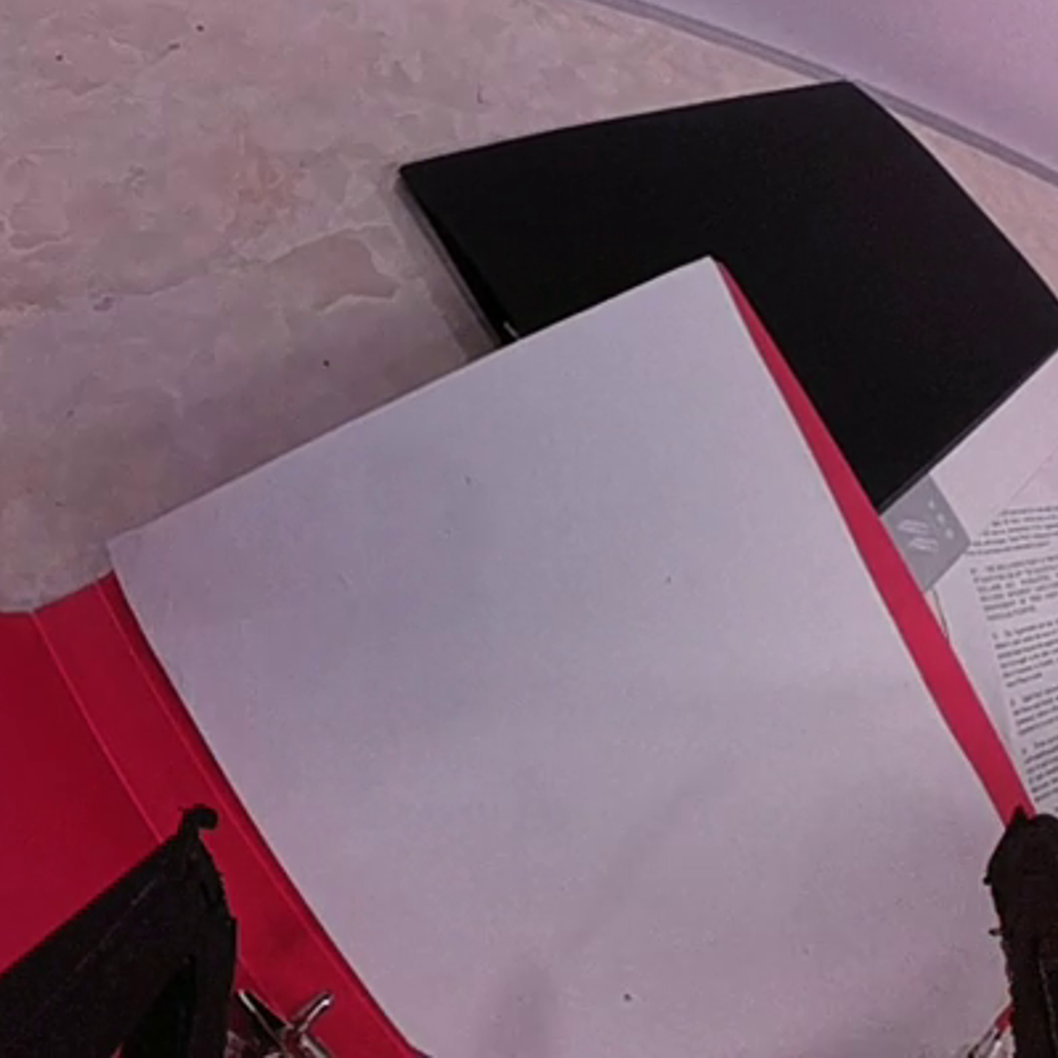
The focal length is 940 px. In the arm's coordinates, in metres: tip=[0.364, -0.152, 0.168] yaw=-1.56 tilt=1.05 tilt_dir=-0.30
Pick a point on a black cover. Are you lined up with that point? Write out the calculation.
Black cover: at (900, 303)
Going straight down, the gripper lands at: (336, 894)
Offset right in the image ≈ 0.224 m
Offset up in the image ≈ 0.245 m
Image right, in the arm's axes = (cos(yaw), sin(yaw)) = (cos(-1.56), sin(-1.56)) = (0.011, -1.000)
Image up, in the arm's axes = (-sin(yaw), cos(yaw)) = (1.000, 0.011)
Move = offset right · image right + offset up · image up = 0.224 · (0.011, -1.000) + 0.245 · (1.000, 0.011) = (0.247, -0.221) m
Target = tip + move = (0.364, -0.152) + (0.247, -0.221) = (0.611, -0.373) m
Distance to move = √(0.247² + (-0.221)²) = 0.331 m
Lined up (within 0.02 m)? 0.331 ≥ 0.02, so no
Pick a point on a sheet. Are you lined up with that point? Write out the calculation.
Sheet: at (539, 661)
Going straight down, the gripper lands at: (336, 894)
Offset right in the image ≈ 0.051 m
Offset up in the image ≈ 0.066 m
Image right, in the arm's axes = (cos(yaw), sin(yaw)) = (cos(-1.56), sin(-1.56)) = (0.011, -1.000)
Image up, in the arm's axes = (-sin(yaw), cos(yaw)) = (1.000, 0.011)
Move = offset right · image right + offset up · image up = 0.051 · (0.011, -1.000) + 0.066 · (1.000, 0.011) = (0.067, -0.050) m
Target = tip + move = (0.364, -0.152) + (0.067, -0.050) = (0.431, -0.202) m
Distance to move = √(0.067² + (-0.050)²) = 0.084 m
Lined up (within 0.02 m)? 0.084 ≥ 0.02, so no
